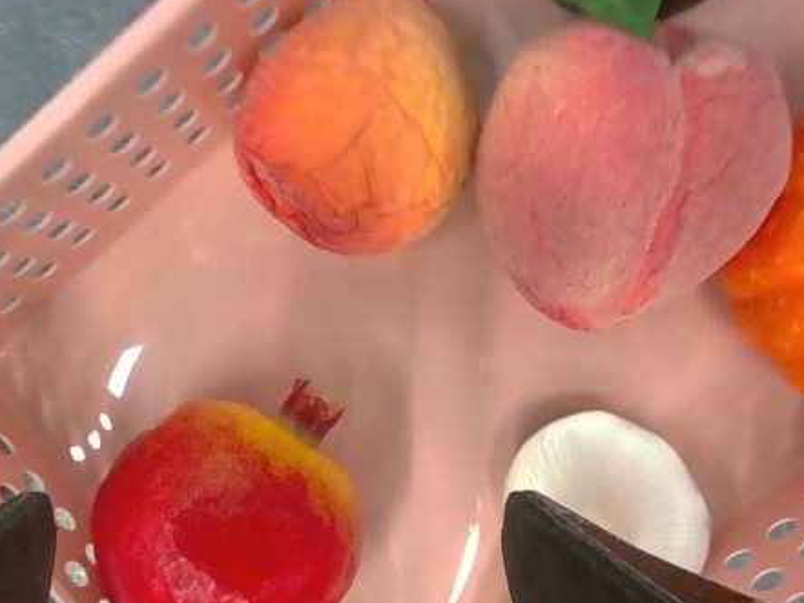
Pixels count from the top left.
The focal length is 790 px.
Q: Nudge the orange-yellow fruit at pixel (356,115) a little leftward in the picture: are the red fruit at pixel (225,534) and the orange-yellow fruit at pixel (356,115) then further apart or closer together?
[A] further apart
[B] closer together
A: B
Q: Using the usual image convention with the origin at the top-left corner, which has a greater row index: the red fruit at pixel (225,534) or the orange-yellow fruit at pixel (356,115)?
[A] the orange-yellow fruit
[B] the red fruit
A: B
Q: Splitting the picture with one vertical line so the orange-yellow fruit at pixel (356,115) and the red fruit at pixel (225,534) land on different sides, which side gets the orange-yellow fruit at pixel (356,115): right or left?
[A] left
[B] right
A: B
